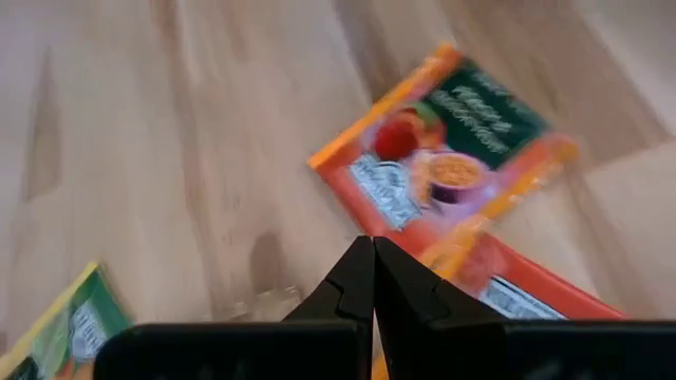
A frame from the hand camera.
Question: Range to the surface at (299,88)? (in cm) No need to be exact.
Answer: Estimated at 16 centimeters.

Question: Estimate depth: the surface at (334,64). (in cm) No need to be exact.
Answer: Roughly 16 centimeters from the viewpoint.

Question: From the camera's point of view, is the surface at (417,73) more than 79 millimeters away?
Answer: Yes.

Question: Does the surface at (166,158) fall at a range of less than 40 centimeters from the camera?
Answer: Yes.

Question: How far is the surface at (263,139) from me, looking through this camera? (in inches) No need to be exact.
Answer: About 6 inches.

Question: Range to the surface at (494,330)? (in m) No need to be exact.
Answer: 0.04 meters, roughly.

